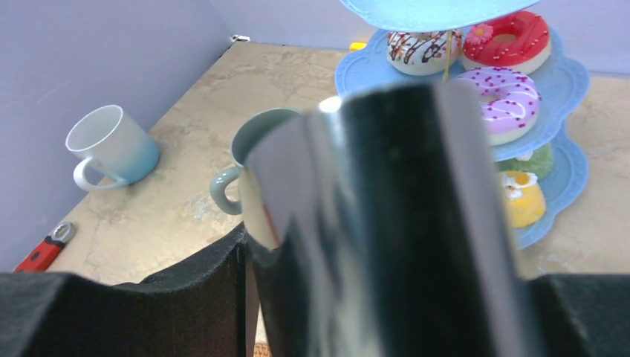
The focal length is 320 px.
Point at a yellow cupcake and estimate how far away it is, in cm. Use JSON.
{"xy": [526, 204], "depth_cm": 28.1}
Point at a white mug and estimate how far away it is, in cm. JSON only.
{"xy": [114, 146], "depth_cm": 43.4}
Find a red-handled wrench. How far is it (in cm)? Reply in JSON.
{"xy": [47, 251], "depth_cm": 43.5}
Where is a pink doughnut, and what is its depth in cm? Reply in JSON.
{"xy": [510, 98], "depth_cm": 22.6}
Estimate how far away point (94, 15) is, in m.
0.49
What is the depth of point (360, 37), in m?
0.55
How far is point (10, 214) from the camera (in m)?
0.46
